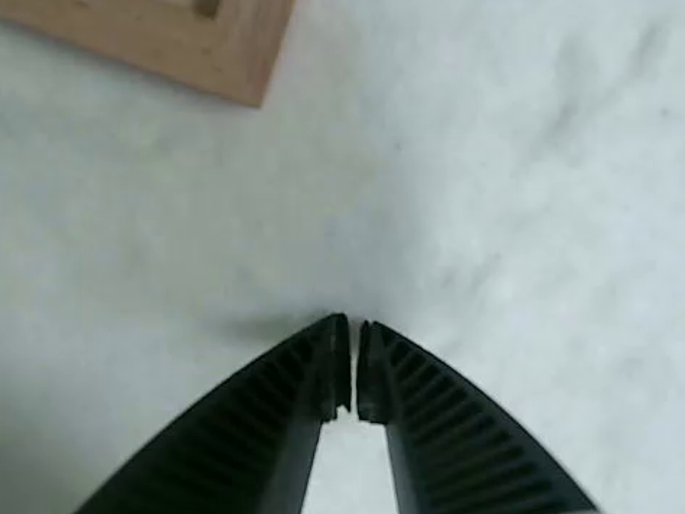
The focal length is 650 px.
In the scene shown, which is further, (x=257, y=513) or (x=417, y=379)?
(x=417, y=379)

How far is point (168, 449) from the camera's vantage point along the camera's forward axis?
0.090 meters

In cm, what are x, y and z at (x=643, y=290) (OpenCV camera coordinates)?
(5.6, 0.6, 12.1)

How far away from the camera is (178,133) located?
109mm

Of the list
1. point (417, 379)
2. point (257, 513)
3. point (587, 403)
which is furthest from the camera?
point (587, 403)

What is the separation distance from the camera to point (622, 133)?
113 millimetres

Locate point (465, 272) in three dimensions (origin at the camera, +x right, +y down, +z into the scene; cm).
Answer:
(2.2, 0.3, 11.8)

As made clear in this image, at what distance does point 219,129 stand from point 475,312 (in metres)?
0.056

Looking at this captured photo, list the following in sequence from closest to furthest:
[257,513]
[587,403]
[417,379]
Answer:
[257,513] → [417,379] → [587,403]

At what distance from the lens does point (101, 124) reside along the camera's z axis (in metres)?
0.109

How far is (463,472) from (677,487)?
0.073 metres

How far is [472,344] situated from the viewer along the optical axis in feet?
0.402

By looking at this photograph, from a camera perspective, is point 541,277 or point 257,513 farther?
point 541,277

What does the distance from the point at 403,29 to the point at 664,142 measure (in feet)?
0.163

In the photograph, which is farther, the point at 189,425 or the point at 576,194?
the point at 576,194

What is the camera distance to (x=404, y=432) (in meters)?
0.095

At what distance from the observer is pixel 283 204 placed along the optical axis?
113 mm

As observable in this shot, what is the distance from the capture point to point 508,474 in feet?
0.282

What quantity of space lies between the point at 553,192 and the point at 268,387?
0.059 metres

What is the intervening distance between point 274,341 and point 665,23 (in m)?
0.087

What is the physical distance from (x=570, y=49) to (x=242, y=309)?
0.072 meters

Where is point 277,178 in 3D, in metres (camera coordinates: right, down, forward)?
(-0.011, -0.013, 0.112)

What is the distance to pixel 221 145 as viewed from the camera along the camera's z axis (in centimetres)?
11.0
